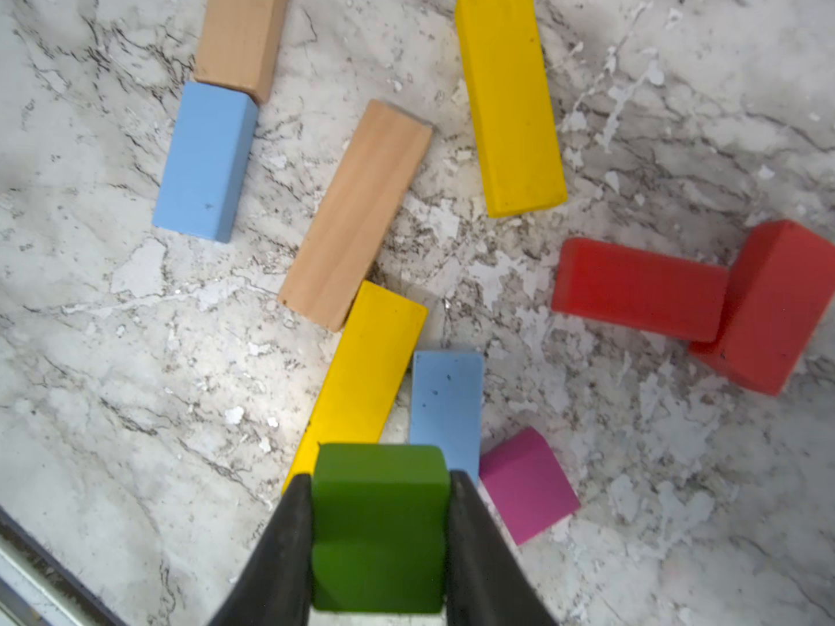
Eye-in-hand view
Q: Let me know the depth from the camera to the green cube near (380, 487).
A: 3.1 inches
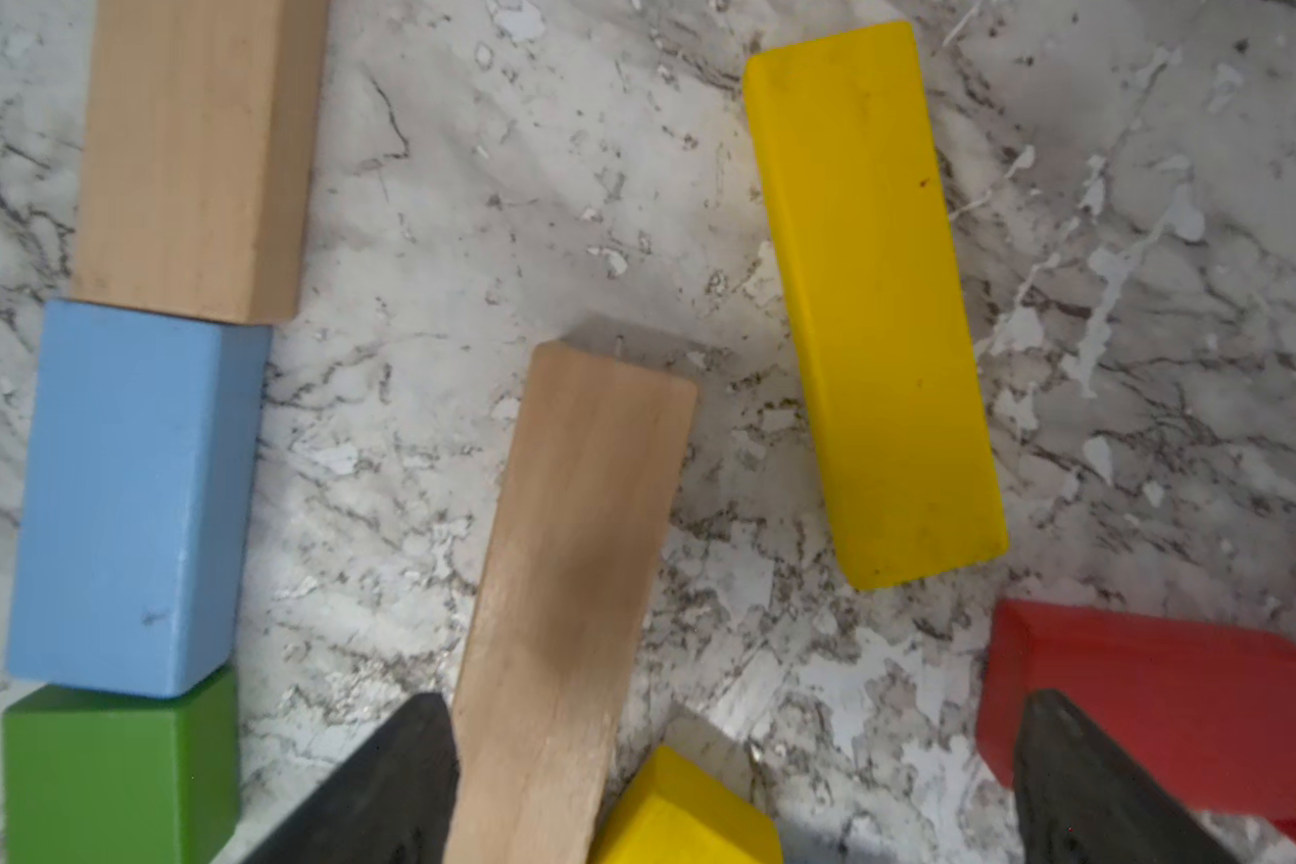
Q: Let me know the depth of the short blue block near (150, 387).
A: 4.5 inches
